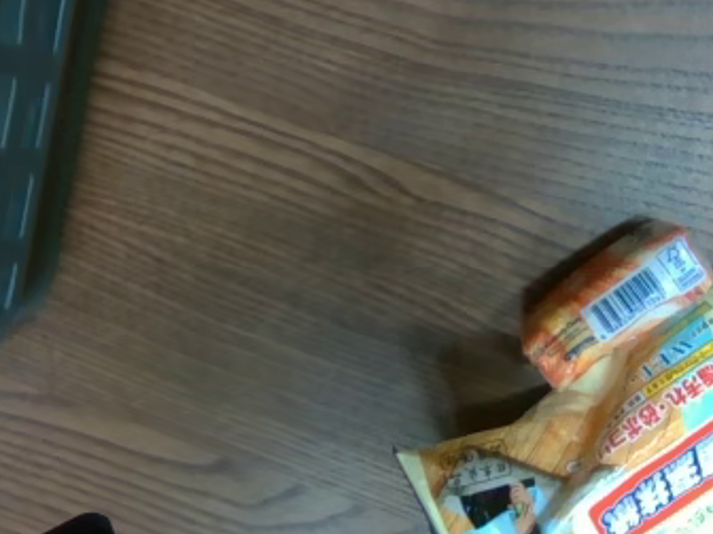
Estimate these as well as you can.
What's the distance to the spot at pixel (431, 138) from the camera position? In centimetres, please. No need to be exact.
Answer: 30 centimetres
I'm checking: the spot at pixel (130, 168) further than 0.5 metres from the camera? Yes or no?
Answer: No
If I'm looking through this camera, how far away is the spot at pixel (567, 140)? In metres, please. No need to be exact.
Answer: 0.29 metres
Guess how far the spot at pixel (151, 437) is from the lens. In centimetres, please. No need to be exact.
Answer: 35 centimetres
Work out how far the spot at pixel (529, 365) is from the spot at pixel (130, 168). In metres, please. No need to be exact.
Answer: 0.20 metres
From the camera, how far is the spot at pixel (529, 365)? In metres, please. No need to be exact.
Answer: 0.30 metres
